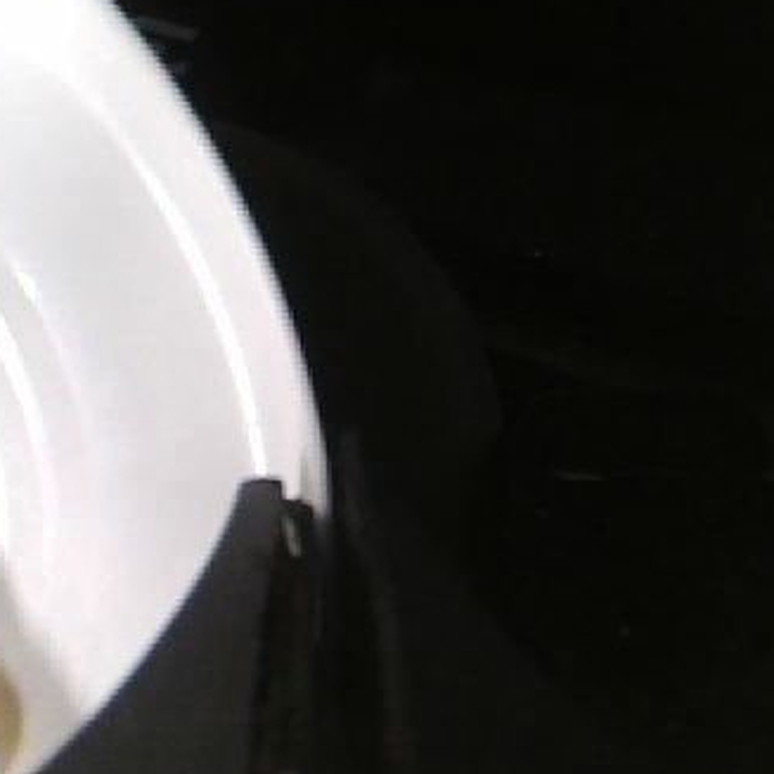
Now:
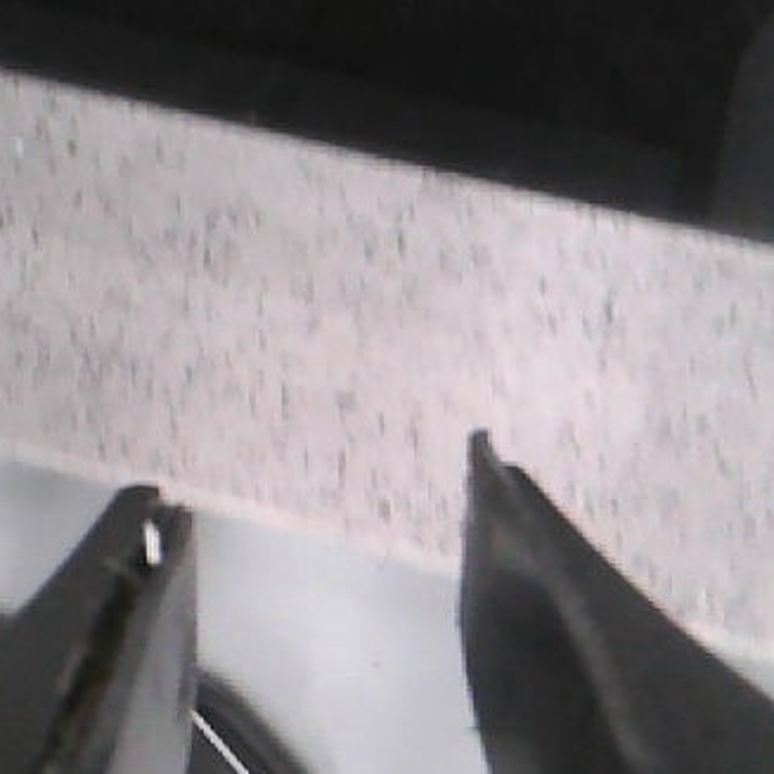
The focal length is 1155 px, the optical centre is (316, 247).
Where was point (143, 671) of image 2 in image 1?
on the gripper
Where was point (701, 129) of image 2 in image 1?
out of view
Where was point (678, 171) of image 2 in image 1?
out of view
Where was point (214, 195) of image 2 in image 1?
out of view
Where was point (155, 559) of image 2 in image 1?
on the gripper
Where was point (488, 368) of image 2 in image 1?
out of view
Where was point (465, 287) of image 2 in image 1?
out of view
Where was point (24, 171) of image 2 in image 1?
out of view
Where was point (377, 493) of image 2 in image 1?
out of view
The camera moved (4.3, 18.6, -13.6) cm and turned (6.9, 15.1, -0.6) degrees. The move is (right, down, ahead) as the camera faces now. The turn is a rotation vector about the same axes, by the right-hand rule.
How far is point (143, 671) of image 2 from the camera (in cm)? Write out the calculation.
Same point in image 1: it moves with the camera, so can't triangulate
Depth ~ 8.4 cm
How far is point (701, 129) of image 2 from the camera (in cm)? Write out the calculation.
Same point in image 1: out of view, so can't triangulate
Depth ~ 25.6 cm
